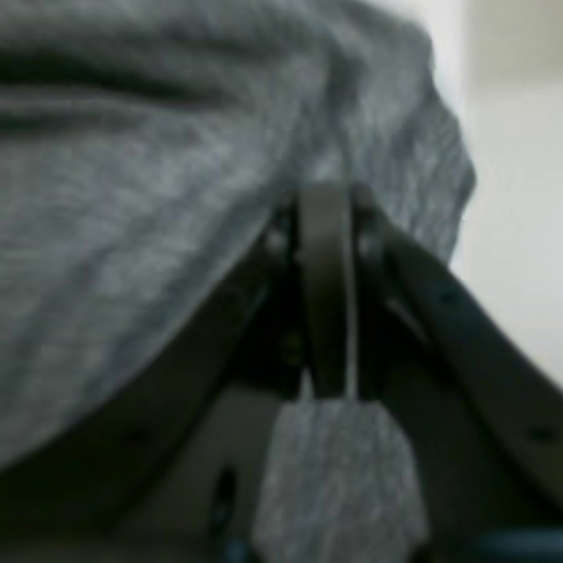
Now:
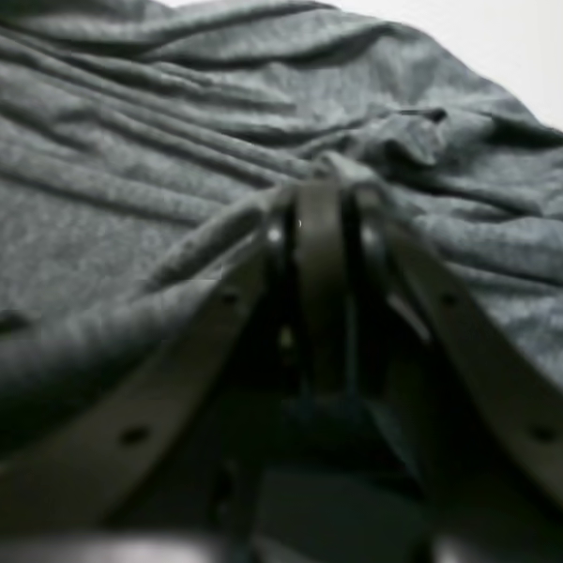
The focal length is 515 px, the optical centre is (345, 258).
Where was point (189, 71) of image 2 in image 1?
out of view
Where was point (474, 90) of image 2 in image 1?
out of view
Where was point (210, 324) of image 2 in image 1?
on the gripper
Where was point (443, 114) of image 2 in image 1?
out of view
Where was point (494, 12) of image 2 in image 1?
out of view
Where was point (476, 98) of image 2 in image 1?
out of view
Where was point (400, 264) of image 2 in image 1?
on the gripper
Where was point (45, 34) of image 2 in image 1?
out of view
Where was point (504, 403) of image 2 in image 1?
on the gripper
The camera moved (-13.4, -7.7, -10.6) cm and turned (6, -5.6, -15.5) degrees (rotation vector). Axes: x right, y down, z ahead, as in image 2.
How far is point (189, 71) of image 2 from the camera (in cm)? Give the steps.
In image 1: out of view, so can't triangulate
Depth by eye ≈ 31.3 cm
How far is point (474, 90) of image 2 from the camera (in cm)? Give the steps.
In image 1: out of view, so can't triangulate
Depth by eye ≈ 34.3 cm
